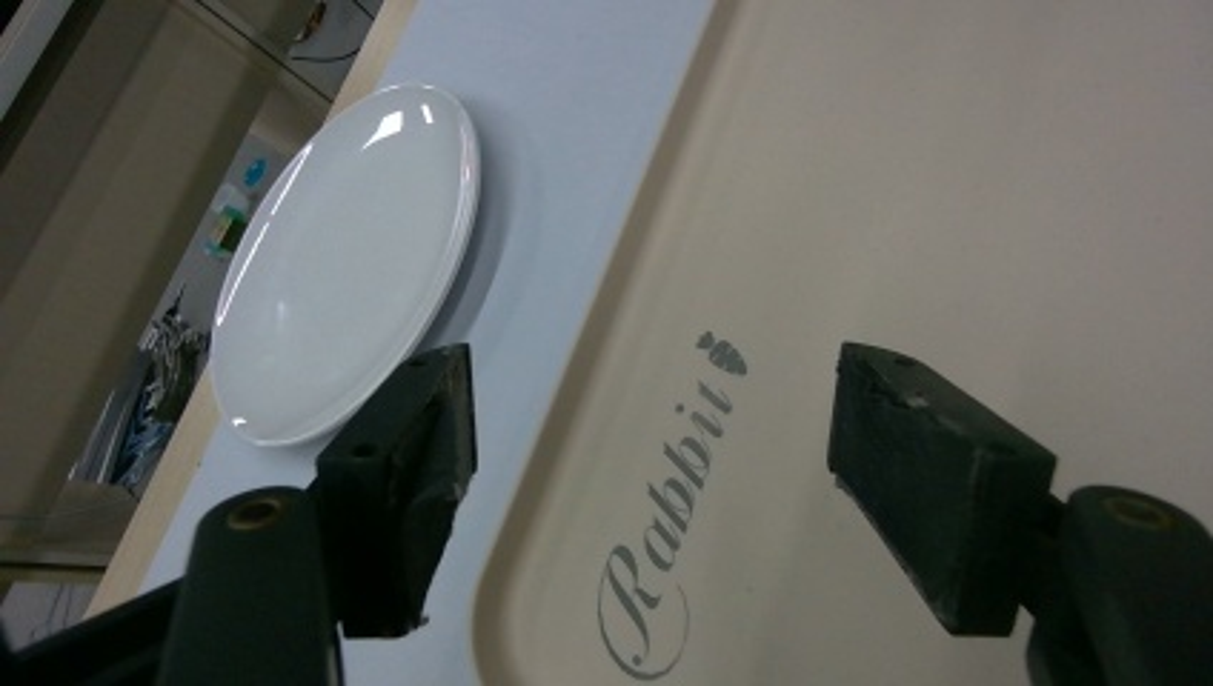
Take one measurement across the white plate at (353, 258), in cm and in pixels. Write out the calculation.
Physical size ~ 20.4 cm
Edges: (242, 436), (448, 93)
Size in the image = sqrt((448 - 242)**2 + (436 - 93)**2) = 400 px
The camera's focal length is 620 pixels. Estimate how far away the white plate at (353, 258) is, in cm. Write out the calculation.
Distance = focal length * physical size / size in the image = 620 * 20.4 / 400 = 31.6 cm
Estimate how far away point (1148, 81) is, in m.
0.16
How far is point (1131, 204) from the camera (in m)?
0.15
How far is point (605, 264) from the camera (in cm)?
22.5
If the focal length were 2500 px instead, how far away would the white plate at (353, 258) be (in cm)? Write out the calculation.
Distance = focal length * physical size / size in the image = 2500 * 20.4 / 400 = 127.5 cm
